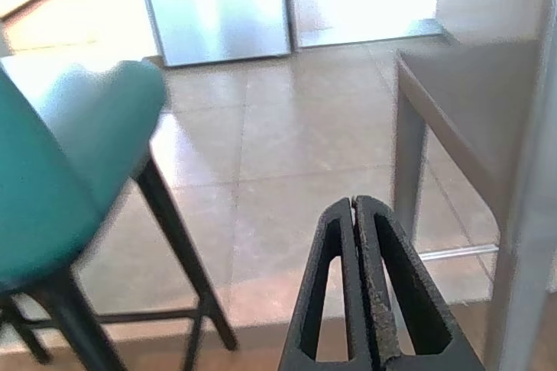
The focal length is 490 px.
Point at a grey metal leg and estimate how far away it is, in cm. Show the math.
Position in the image: (522, 275)
Edges: (488, 321), (537, 329)
Span in the image = sqrt((537 - 488)^2 + (329 - 321)^2) = 50 px
Actual span: about 4.5 cm
Depth = focal length * actual span / span in the image = 490 * 4.5 / 50 = 44.1 cm
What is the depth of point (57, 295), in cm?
47.0
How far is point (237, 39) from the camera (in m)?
2.39
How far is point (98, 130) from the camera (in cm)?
48.9
